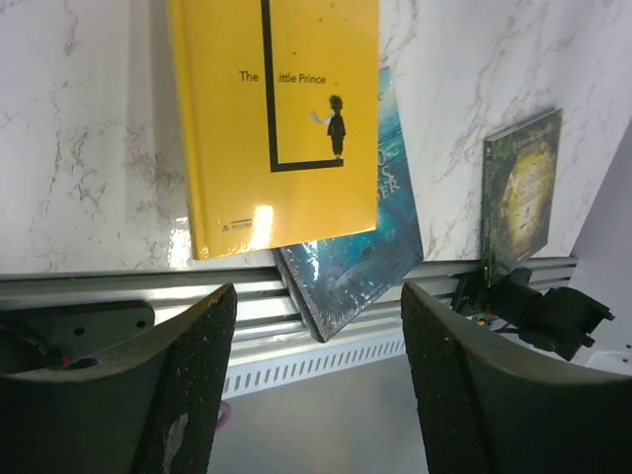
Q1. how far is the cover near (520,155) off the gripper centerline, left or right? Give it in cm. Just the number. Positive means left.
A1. -25.6

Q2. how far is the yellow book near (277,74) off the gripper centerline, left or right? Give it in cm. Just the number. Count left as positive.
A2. 2.7

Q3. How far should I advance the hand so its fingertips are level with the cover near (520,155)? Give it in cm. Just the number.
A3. 31.2

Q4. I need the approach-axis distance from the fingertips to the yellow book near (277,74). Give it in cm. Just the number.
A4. 16.5

